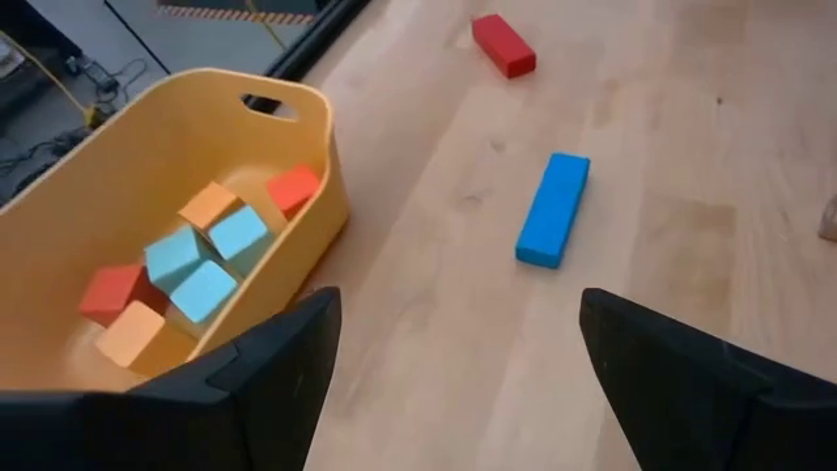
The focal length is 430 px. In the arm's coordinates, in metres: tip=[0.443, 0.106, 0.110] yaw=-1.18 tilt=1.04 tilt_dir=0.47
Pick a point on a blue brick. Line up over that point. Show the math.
Blue brick: pixel (544, 234)
Spot straight below the gripper: (480, 432)
Error right in the image ≈ 0.045 m
Error up in the image ≈ 0.095 m
Image right, in the arm's axes = (cos(yaw), sin(yaw)) = (cos(-1.18), sin(-1.18)) = (0.381, -0.925)
Image up, in the arm's axes = (-sin(yaw), cos(yaw)) = (0.925, 0.381)
Move = error right * image right + error up * image up = 0.045 * (0.381, -0.925) + 0.095 * (0.925, 0.381) = (0.105, -0.005) m
Target = tip + move = (0.443, 0.106) + (0.105, -0.005) = (0.548, 0.101) m
Length of the move = sqrt(0.105^2 + (-0.005)^2) = 0.105 m
Lined up already (within 0.02 m)? 0.105 >= 0.02, so no
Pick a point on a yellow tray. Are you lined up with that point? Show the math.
Yellow tray: pixel (187, 139)
Spot straight below the gripper: (480, 432)
Error right in the image ≈ -0.183 m
Error up in the image ≈ 0.184 m
Image right, in the arm's axes = (cos(yaw), sin(yaw)) = (cos(-1.18), sin(-1.18)) = (0.381, -0.925)
Image up, in the arm's axes = (-sin(yaw), cos(yaw)) = (0.925, 0.381)
Move = error right * image right + error up * image up = -0.183 * (0.381, -0.925) + 0.184 * (0.925, 0.381) = (0.100, 0.239) m
Target = tip + move = (0.443, 0.106) + (0.100, 0.239) = (0.543, 0.345) m
Length of the move = sqrt(0.100^2 + 0.239^2) = 0.259 m
Lined up (within 0.02 m)? 0.259 >= 0.02, so no
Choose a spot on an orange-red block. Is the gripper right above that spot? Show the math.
Orange-red block: pixel (120, 285)
Spot straight below the gripper: (480, 432)
Error right in the image ≈ -0.196 m
Error up in the image ≈ 0.078 m
Image right, in the arm's axes = (cos(yaw), sin(yaw)) = (cos(-1.18), sin(-1.18)) = (0.381, -0.925)
Image up, in the arm's axes = (-sin(yaw), cos(yaw)) = (0.925, 0.381)
Move = error right * image right + error up * image up = -0.196 * (0.381, -0.925) + 0.078 * (0.925, 0.381) = (-0.003, 0.211) m
Target = tip + move = (0.443, 0.106) + (-0.003, 0.211) = (0.440, 0.317) m
Length of the move = sqrt((-0.003)^2 + 0.211^2) = 0.211 m
Lined up (within 0.02 m)? 0.211 >= 0.02, so no
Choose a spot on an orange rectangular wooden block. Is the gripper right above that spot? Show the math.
Orange rectangular wooden block: pixel (147, 346)
Spot straight below the gripper: (480, 432)
Error right in the image ≈ -0.165 m
Error up in the image ≈ 0.040 m
Image right, in the arm's axes = (cos(yaw), sin(yaw)) = (cos(-1.18), sin(-1.18)) = (0.381, -0.925)
Image up, in the arm's axes = (-sin(yaw), cos(yaw)) = (0.925, 0.381)
Move = error right * image right + error up * image up = -0.165 * (0.381, -0.925) + 0.040 * (0.925, 0.381) = (-0.026, 0.168) m
Target = tip + move = (0.443, 0.106) + (-0.026, 0.168) = (0.417, 0.274) m
Length of the move = sqrt((-0.026)^2 + 0.168^2) = 0.170 m
Lined up (within 0.02 m)? 0.170 >= 0.02, so no
